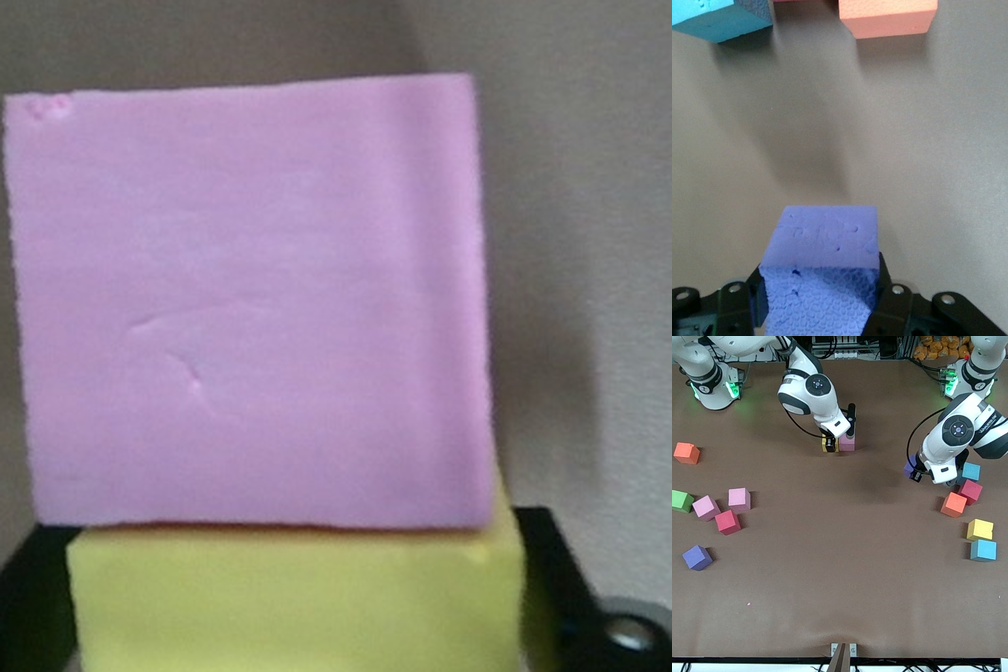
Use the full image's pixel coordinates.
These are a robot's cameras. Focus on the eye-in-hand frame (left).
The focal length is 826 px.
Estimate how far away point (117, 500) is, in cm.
11.3
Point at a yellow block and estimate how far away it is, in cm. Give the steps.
Location: (296, 628)
Edge pixels: (82, 653), (523, 600)
Size in the image = sqrt((523 - 82)**2 + (653 - 600)**2) = 444 px
True size ~ 6.3 cm
Depth = focal length * true size / size in the image = 826 * 6.3 / 444 = 11.7 cm
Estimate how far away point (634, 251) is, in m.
0.16
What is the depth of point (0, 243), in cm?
17.2
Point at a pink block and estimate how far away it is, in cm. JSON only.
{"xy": [248, 307], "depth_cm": 11.0}
